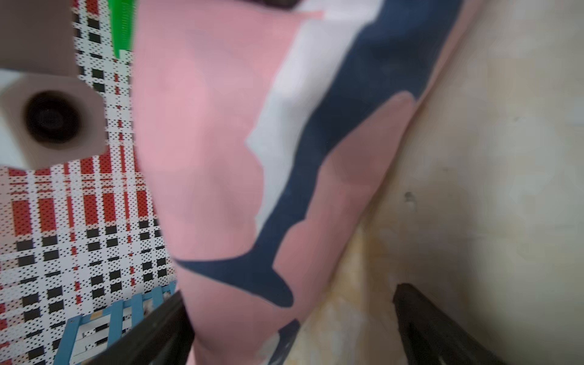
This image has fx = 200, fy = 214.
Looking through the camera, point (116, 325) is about 43.3 centimeters away.
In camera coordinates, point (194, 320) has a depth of 7.3 centimeters.
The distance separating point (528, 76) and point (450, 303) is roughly 8.5 centimeters.
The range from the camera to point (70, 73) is 8.6 centimeters.
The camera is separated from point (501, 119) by 7.3 centimeters.
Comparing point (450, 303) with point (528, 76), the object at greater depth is point (450, 303).
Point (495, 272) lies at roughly 7.7 centimeters from the camera.
